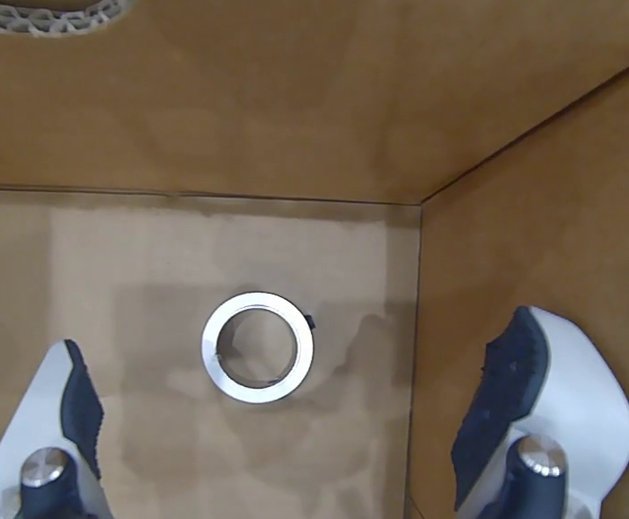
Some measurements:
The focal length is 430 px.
Does the spot at pixel [326, 200] appear closer to the camera than the spot at pixel [482, 308] in this picture? Write 1 for yes and 0 for no. 0
Does the spot at pixel [256, 270] appear closer to the camera than the spot at pixel [449, 210] in this picture? Write 1 for yes and 0 for no. 0
What is the distance between the camera and the spot at pixel [140, 460]? 19.0 cm
How far apart are the spot at pixel [256, 270] and the box floor at [172, 479] in real space, point to point? 10.9 cm
